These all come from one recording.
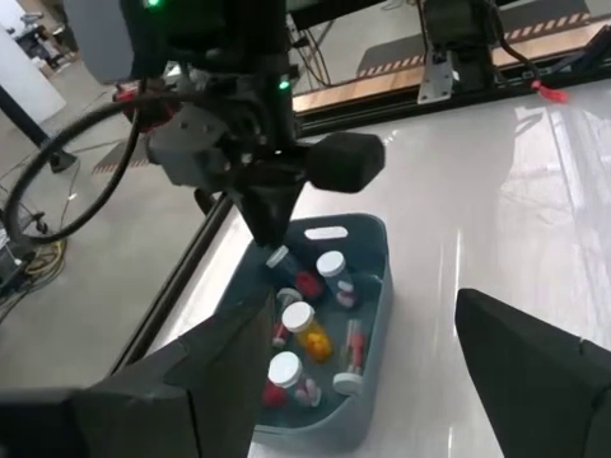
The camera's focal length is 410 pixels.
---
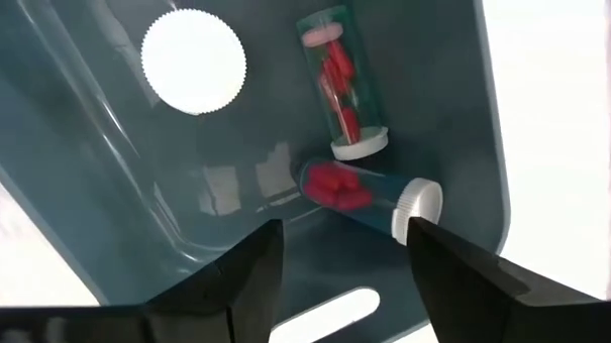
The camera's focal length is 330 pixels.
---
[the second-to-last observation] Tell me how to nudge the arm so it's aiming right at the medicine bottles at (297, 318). The move is 38 mm left and 130 mm down.
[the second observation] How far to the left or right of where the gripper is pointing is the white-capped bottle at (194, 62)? 44 mm left, more or less.
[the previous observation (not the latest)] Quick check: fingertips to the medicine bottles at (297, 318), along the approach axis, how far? Looks like 204 mm.
